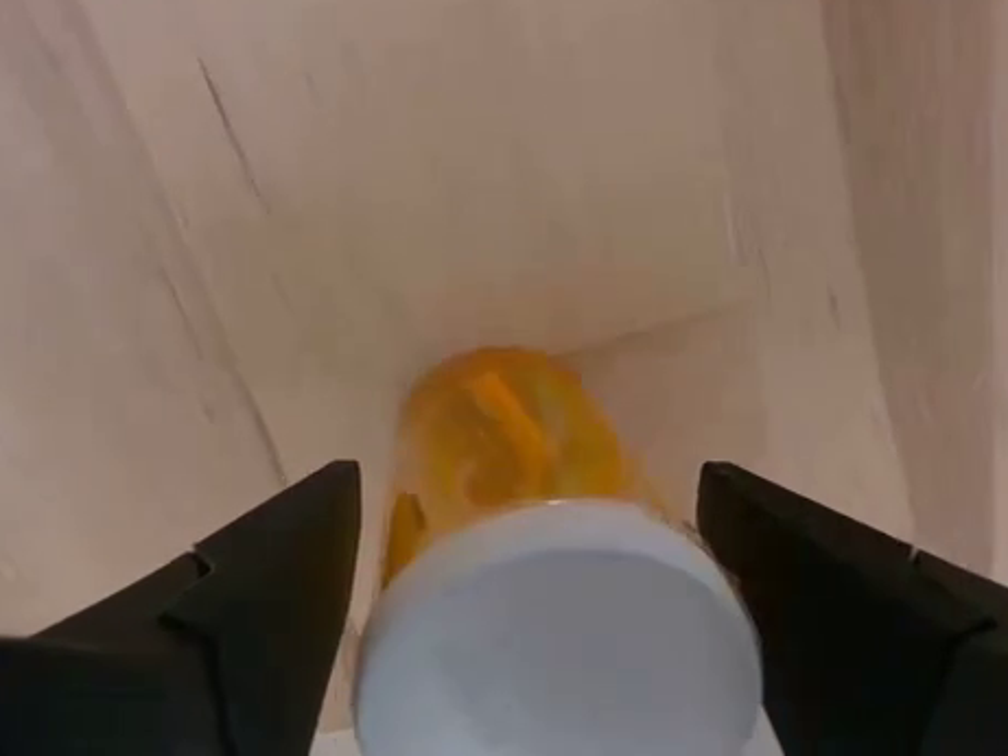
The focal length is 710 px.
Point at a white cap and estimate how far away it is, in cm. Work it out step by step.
Location: (560, 645)
Endpoints: (368, 628), (751, 628)
Size in pixels = 751 - 368 = 383 px
True size ~ 4.0 cm
Depth = focal length * true size / size in pixels = 710 * 4.0 / 383 = 7.4 cm
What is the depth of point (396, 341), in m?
0.13
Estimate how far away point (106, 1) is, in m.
0.11
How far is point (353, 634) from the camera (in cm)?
15.1
